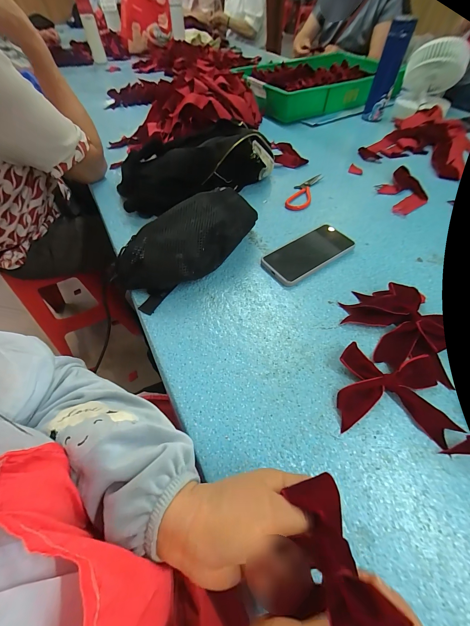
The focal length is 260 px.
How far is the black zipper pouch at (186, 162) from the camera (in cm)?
55.6
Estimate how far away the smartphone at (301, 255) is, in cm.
45.4
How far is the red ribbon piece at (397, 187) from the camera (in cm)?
56.6
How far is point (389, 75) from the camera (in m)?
0.71
